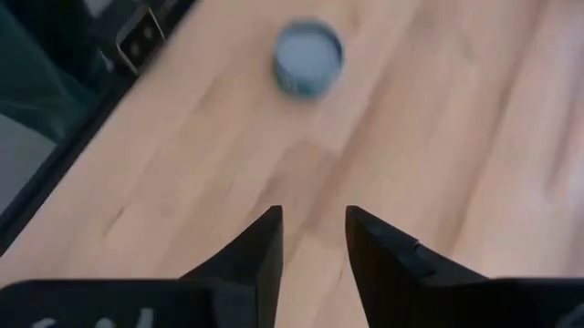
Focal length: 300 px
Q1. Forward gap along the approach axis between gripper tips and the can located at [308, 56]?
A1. 19.2 cm.

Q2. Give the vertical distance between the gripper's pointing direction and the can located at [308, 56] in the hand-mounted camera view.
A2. Up: 5.5 cm.

